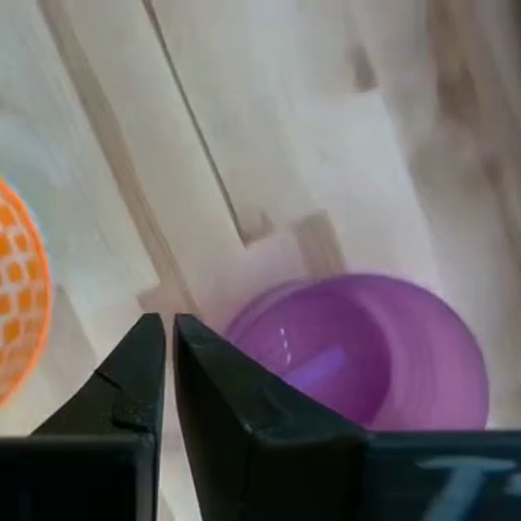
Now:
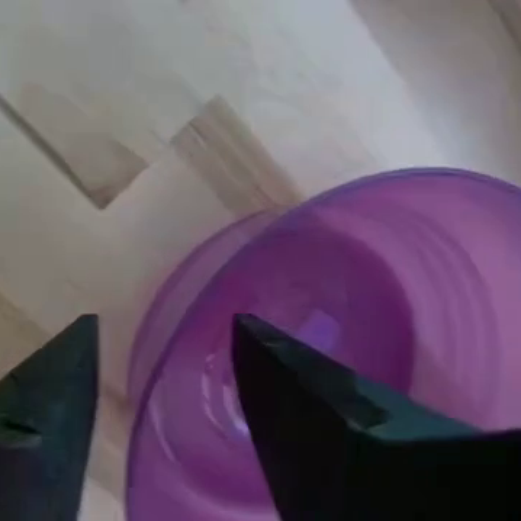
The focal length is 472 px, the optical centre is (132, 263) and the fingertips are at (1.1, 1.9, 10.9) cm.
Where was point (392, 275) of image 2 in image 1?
[384, 339]
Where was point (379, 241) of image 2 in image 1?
[381, 316]
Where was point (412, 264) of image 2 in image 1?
[397, 337]
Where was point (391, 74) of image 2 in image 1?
[422, 222]
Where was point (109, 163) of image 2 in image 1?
[256, 220]
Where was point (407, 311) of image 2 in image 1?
[387, 364]
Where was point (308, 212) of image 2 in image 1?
[344, 283]
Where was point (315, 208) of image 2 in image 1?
[348, 282]
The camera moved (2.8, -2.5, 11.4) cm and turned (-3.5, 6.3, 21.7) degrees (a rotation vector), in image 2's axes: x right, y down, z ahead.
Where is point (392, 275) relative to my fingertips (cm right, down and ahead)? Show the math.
In image 1: (384, 339)
Lens distortion: small
With the camera's turn undone = (384, 339) rotated by (3.5, -6.3, -21.7) degrees = (326, 224)
Shift in x = 326 - 392 = -66 px
Pixels from centre = 326 - 132 = 194 px
Depth = (focal length * move right - pixels from centre * move ahead) / shift = (472 * 2.8 - 194 * 11.4) / (-66) = (1321.6 - 2211.6) / (-66) = -890 / (-66) = 13.5 cm
Right of the camera = (x - centre x) * depth / focal length = (392 - 132) * 13.5 / 472 = 7.4 cm
Down from the camera = (y - centre y) * depth / focal length = (275 - 263) * 13.5 / 472 = 0.3 cm
From the fingertips = (right, down, depth) - fingertips = (7.4, 0.3, 13.5) - (1.1, 1.9, 10.9) = (6.3, -1.6, 2.6) cm
Would closing now pinch that exact spot? no
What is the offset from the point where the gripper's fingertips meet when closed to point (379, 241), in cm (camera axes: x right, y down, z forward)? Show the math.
In image 1: (381, 316)
Lens distortion: small
With the camera's turn undone = (381, 316) rotated by (3.5, -6.3, -21.7) degrees = (316, 204)
Shift in x = 316 - 379 = -63 px
Pixels from centre = 316 - 132 = 184 px
Depth = (focal length * move right - pixels from centre * move ahead) / shift = (472 * 2.8 - 184 * 11.4) / (-63) = (1321.6 - 2097.6) / (-63) = -776 / (-63) = 12.3 cm
Right of the camera = (x - centre x) * depth / focal length = (379 - 132) * 12.3 / 472 = 6.4 cm
Down from the camera = (y - centre y) * depth / focal length = (241 - 263) * 12.3 / 472 = -0.6 cm
From the fingertips = (right, down, depth) - fingertips = (6.4, -0.6, 12.3) - (1.1, 1.9, 10.9) = (5.3, -2.5, 1.4) cm
Would closing now pinch that exact spot? no
